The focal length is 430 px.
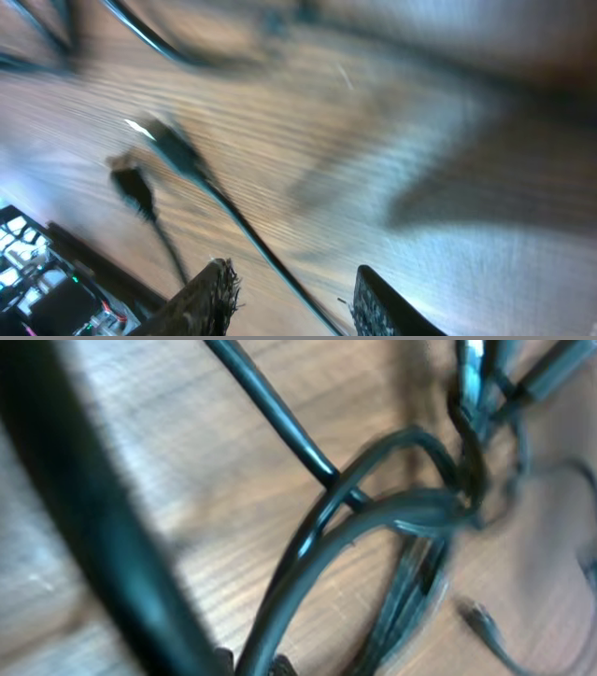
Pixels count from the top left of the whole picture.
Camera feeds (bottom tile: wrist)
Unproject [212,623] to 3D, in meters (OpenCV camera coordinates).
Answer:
(-0.026, 0.035, 0.125)

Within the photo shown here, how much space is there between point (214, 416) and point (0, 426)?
0.178 ft

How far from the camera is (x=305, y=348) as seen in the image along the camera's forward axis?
0.143 metres

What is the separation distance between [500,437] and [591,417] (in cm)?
12.0

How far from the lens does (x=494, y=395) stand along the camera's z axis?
21.3 centimetres

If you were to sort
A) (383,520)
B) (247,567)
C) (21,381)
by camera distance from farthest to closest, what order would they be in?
(383,520) > (247,567) > (21,381)

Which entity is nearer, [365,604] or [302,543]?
[302,543]

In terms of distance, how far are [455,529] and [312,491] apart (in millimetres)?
90

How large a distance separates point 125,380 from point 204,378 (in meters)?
0.023

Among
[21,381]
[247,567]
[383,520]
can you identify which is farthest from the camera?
[383,520]

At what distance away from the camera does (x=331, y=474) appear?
5.92 inches

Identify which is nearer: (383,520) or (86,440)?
(86,440)

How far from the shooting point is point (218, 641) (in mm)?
127

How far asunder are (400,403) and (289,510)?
2.74 inches

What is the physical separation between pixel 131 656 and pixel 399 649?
0.117 meters

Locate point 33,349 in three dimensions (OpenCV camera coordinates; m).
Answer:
(-0.060, -0.036, 0.091)

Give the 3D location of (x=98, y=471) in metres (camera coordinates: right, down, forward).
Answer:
(-0.049, -0.009, 0.100)

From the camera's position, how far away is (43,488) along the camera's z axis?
9.4 centimetres

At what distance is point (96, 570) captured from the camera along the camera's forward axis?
101 millimetres

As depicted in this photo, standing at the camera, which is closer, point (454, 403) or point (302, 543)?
point (302, 543)

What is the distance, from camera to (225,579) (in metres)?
0.127

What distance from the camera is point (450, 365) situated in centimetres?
19.6

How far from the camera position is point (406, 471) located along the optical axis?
0.179 meters
